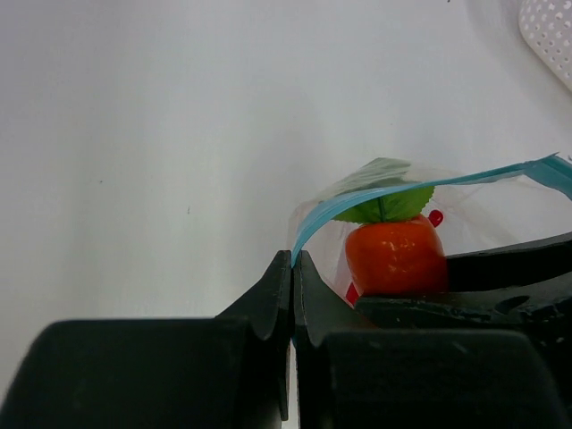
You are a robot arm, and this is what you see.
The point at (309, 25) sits 37.4 centimetres from the camera.
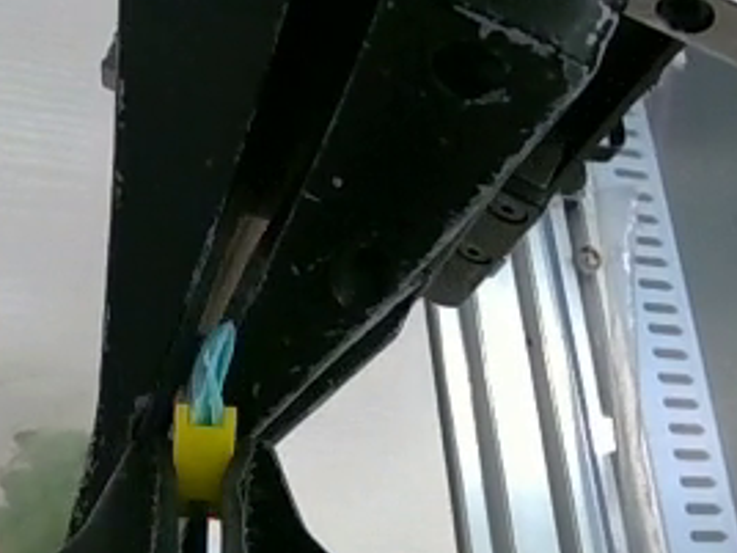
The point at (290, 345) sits 14.0 centimetres from the camera.
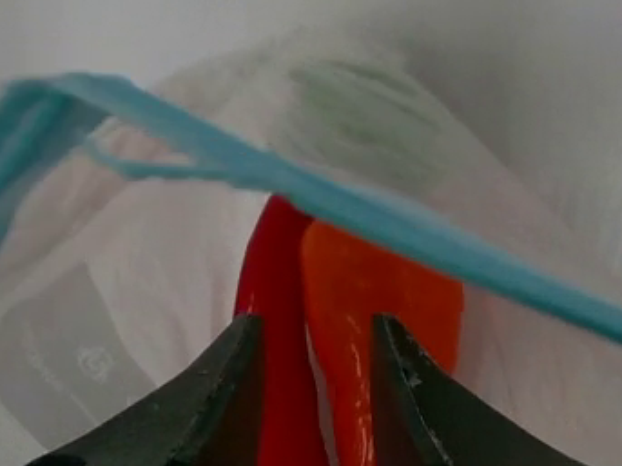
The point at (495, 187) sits 19.5 centimetres from the camera.
